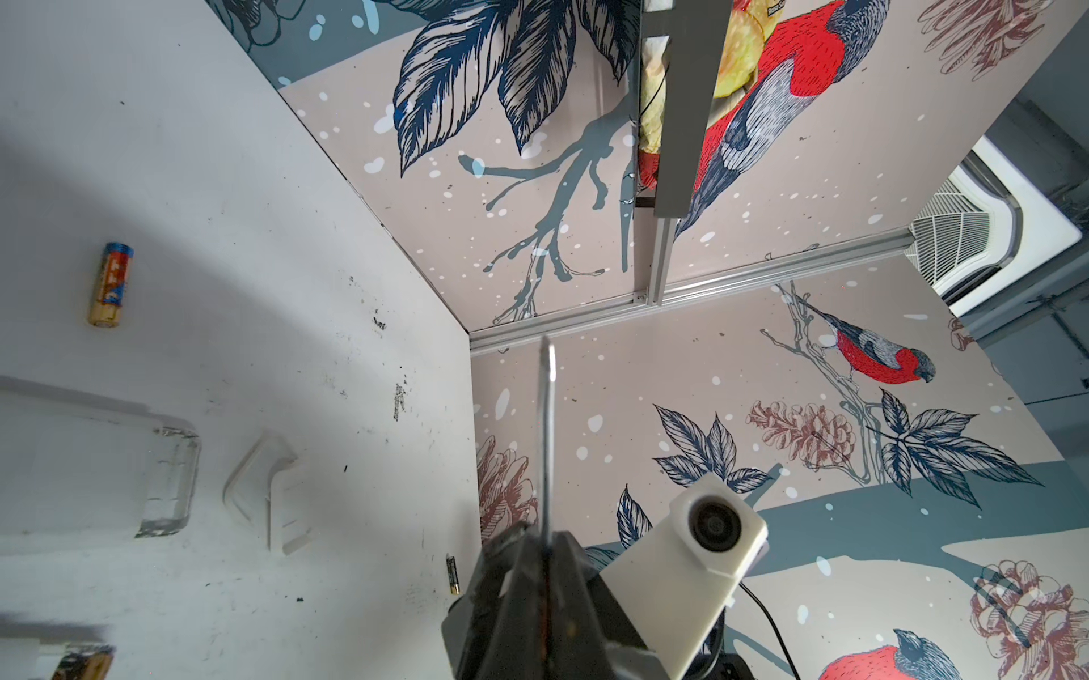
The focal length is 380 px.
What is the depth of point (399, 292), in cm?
54.0
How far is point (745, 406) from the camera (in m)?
0.72
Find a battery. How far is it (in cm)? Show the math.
Pixel: (104, 317)
Edge pixels: (102, 327), (120, 242)
Span in pixels = sqrt((120 - 102)**2 + (327 - 242)**2) = 87 px
Actual span ~ 4.4 cm
Depth = focal length * actual span / span in pixels = 380 * 4.4 / 87 = 19.2 cm
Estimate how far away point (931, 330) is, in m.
0.71
